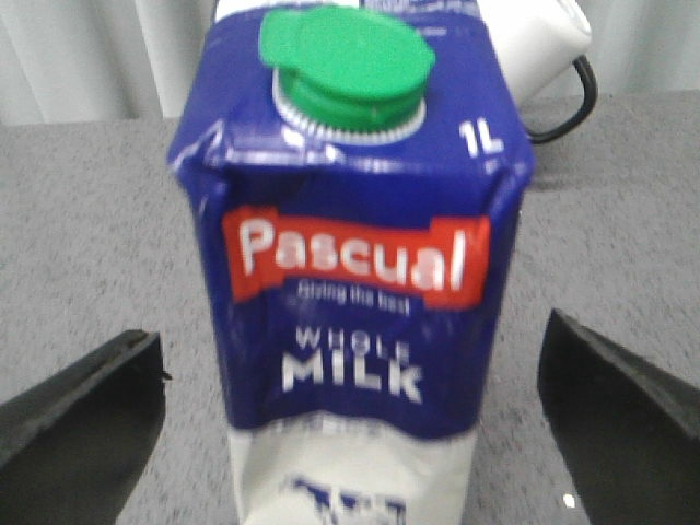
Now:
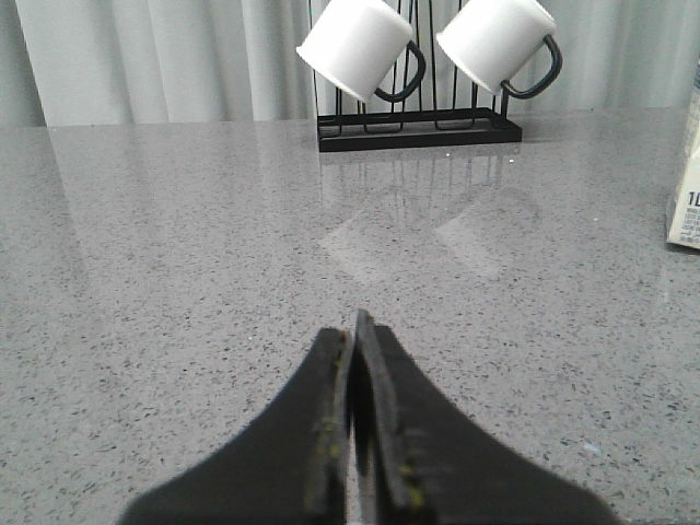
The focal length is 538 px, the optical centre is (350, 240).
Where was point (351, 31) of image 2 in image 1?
hidden
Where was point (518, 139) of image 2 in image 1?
hidden
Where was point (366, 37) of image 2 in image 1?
hidden
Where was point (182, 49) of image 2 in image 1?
[44, 30]
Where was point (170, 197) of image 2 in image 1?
[15, 361]
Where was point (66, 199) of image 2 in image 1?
out of view
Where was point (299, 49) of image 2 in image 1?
hidden
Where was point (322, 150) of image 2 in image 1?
hidden
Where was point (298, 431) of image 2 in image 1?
on the gripper
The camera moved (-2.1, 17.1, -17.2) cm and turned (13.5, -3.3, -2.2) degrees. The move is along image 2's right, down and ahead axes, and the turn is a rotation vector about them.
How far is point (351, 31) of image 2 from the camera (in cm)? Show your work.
Same point in image 1: hidden, so can't triangulate
Depth by eye ~ 50.6 cm
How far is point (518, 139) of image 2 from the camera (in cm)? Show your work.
Same point in image 1: hidden, so can't triangulate
Depth by eye ~ 60.4 cm
